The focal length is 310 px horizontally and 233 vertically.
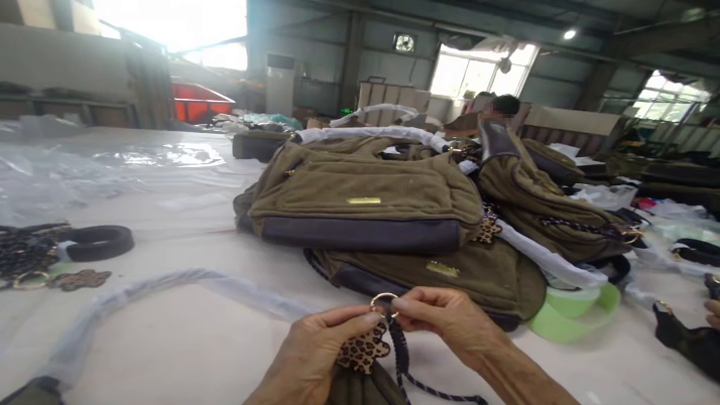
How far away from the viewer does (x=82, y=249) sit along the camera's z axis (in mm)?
488

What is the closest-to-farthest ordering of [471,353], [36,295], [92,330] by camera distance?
[471,353]
[92,330]
[36,295]

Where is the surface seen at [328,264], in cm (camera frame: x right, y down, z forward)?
(-4.0, 10.7, 40.6)

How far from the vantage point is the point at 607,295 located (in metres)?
0.488

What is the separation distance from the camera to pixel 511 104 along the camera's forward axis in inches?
82.68

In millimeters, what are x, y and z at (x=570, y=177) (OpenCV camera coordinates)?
(831, -131, 1226)

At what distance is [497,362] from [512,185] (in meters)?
0.301

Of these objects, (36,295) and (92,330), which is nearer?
(92,330)

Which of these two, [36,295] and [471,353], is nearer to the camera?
[471,353]

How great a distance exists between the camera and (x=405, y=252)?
41.3 centimetres

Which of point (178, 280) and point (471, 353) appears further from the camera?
point (178, 280)

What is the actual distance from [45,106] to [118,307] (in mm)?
2515

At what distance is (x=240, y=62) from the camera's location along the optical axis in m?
6.961

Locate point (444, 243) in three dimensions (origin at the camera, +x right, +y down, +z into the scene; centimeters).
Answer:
(10.9, 7.0, 39.9)

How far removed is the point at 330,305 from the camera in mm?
413

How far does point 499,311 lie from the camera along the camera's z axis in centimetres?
40.2

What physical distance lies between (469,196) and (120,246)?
1.823 feet

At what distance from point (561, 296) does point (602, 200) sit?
30.62 inches

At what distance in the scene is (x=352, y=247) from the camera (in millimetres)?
417

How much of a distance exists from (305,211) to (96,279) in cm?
31.9

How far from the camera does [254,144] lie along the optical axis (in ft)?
3.687

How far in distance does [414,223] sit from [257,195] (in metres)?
0.248

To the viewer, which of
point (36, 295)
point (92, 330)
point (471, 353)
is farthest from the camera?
point (36, 295)
